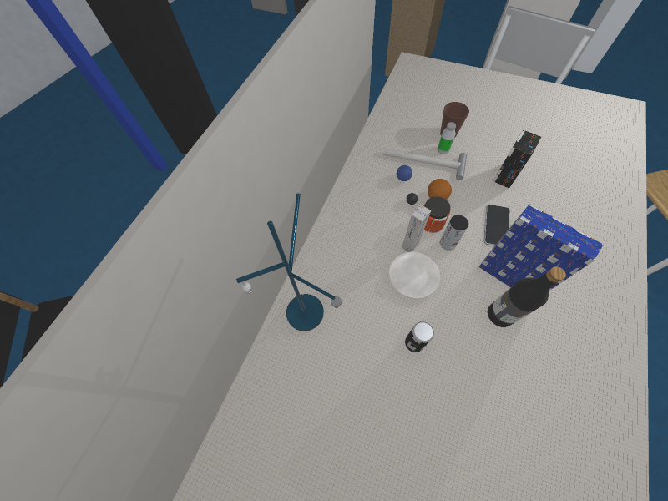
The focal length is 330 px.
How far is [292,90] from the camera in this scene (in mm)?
1005

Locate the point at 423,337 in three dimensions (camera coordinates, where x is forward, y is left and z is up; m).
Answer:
(0.820, -0.221, -0.215)

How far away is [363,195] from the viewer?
1.189 meters

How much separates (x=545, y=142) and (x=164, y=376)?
1.502m

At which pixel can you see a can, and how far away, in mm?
[453, 232], 979 mm

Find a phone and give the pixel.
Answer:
(496, 224)

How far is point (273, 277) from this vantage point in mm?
1369

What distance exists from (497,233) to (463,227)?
206 mm

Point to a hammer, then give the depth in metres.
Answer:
[432,160], 1.222 metres

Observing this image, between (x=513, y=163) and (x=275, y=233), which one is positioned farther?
(x=513, y=163)

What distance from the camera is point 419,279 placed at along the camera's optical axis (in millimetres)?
1030

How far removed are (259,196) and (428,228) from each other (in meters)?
0.550

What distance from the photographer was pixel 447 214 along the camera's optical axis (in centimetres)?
102.6

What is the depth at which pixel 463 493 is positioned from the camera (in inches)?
30.83

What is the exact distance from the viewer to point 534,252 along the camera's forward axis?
841 mm

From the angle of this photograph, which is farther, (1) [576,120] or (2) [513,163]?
(1) [576,120]

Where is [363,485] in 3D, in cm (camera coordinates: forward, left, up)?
(79.7, -7.1, -56.2)

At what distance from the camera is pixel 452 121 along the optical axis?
1208mm

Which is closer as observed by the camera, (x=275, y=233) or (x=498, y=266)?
(x=275, y=233)

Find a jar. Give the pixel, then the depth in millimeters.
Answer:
(437,214), 1027 millimeters

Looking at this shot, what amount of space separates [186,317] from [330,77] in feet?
3.196
